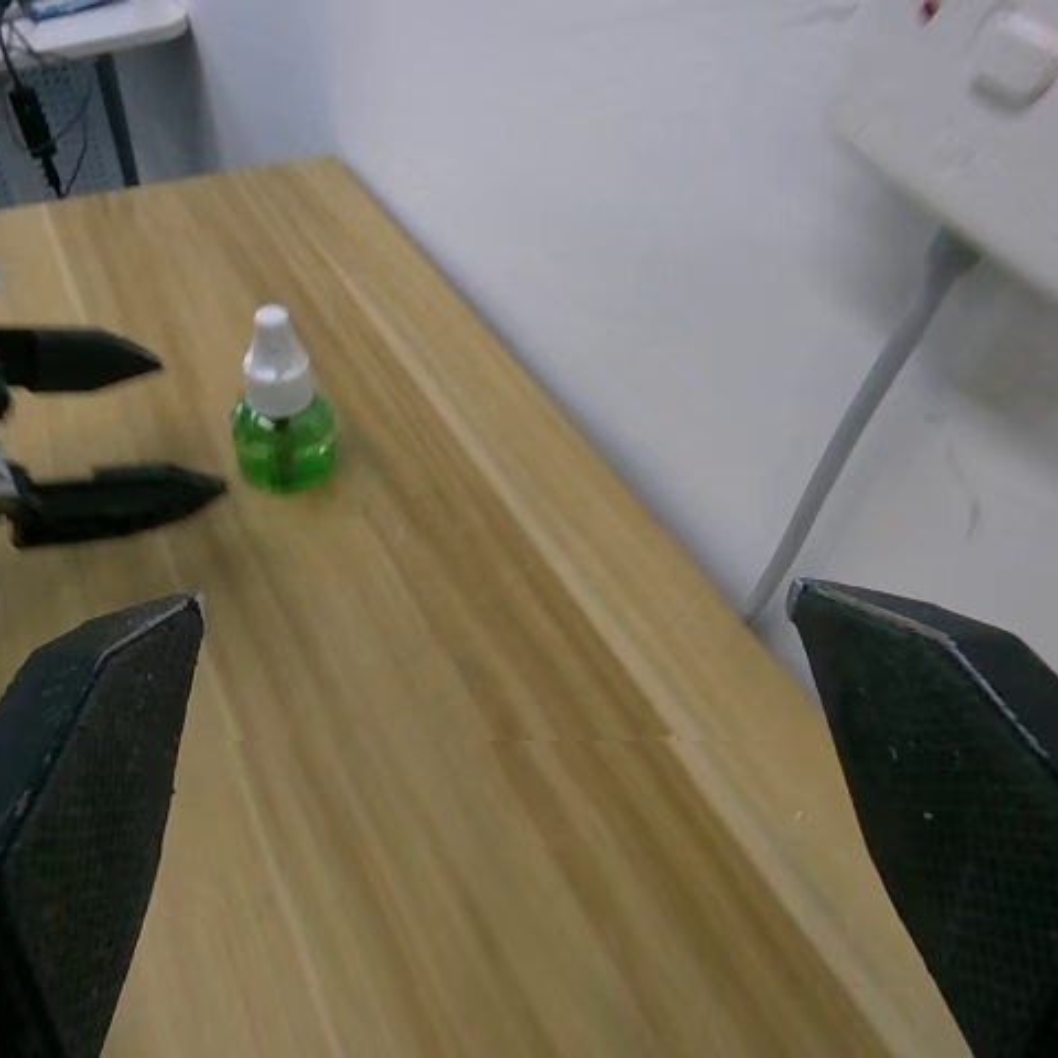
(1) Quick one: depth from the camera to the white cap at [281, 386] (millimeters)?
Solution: The white cap at [281, 386] sits about 339 millimeters away.
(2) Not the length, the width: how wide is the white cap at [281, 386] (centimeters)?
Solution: Best guess: 2.4 centimeters.
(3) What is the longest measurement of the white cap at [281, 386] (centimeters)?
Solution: I'd guess 4.4 centimeters.
